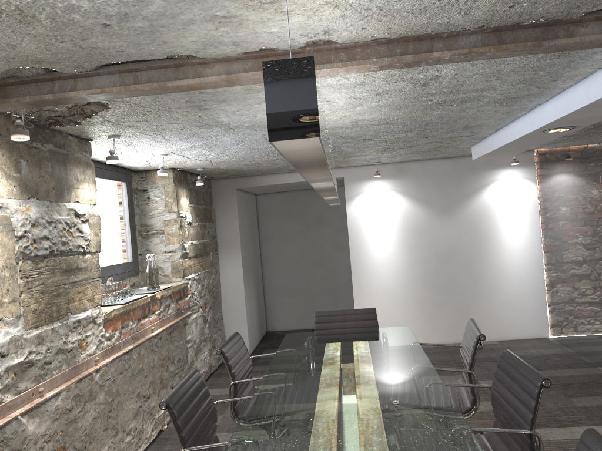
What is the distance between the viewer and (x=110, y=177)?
14.3 ft

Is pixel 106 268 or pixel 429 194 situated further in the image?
pixel 429 194

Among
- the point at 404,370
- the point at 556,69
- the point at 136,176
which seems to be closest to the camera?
the point at 556,69

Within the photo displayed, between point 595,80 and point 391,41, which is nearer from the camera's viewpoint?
point 391,41

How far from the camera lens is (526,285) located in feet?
19.5

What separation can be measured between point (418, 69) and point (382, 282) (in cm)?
407

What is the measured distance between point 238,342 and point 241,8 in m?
2.32

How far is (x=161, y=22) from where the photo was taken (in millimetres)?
1565

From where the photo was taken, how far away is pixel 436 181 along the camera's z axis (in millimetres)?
6037

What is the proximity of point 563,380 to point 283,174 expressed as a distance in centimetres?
357

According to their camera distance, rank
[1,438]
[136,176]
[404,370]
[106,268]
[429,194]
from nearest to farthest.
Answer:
1. [1,438]
2. [404,370]
3. [106,268]
4. [136,176]
5. [429,194]

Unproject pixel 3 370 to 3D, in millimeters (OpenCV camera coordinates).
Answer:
(-1307, 640, 2292)

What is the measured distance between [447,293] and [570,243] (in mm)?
1443

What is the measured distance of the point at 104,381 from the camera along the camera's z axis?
10.5ft

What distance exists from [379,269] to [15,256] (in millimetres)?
4307

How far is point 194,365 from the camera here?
4.96 metres

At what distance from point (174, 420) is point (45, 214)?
1.30 m

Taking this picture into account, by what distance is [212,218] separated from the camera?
6.12m

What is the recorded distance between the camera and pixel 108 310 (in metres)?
3.31

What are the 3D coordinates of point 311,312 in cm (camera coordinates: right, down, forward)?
(16, 126, 754)

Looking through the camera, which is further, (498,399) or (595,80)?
(595,80)

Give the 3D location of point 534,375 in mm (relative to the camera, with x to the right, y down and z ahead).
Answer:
(941, 605, 2100)

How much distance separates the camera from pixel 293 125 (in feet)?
2.36
